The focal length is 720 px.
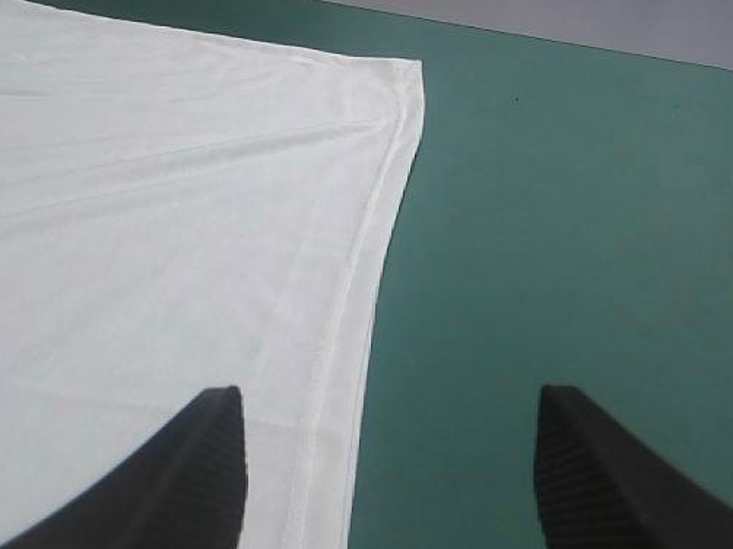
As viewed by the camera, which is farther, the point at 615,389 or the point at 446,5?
the point at 446,5

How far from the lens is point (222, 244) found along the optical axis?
0.384 m

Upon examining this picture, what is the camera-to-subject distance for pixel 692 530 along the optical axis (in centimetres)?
7.7

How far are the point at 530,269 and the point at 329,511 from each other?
0.621ft

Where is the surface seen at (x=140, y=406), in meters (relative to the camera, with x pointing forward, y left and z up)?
(0.297, 0.091, -0.053)

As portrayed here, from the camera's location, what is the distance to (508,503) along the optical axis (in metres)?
0.287

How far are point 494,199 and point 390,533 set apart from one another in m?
0.240

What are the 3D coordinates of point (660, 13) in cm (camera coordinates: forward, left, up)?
(77.9, -32.1, 28.5)

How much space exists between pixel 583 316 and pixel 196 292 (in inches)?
7.77

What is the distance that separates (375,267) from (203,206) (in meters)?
0.105

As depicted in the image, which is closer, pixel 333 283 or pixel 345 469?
pixel 345 469

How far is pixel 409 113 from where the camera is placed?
523 millimetres

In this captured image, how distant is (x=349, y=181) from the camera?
1.459 feet

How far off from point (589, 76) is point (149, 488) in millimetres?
607

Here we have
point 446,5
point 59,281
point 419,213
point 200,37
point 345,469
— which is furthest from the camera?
point 446,5

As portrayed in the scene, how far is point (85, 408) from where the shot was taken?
293mm

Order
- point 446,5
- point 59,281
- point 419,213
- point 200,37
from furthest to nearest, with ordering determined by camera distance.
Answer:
point 446,5
point 200,37
point 419,213
point 59,281

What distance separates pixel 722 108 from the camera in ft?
1.969

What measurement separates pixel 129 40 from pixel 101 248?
0.833ft

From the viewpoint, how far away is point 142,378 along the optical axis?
308mm

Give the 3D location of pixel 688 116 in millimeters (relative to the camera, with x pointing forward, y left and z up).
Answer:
(581, -261, 129)

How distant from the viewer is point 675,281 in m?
0.410

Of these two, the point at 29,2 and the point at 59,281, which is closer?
the point at 59,281
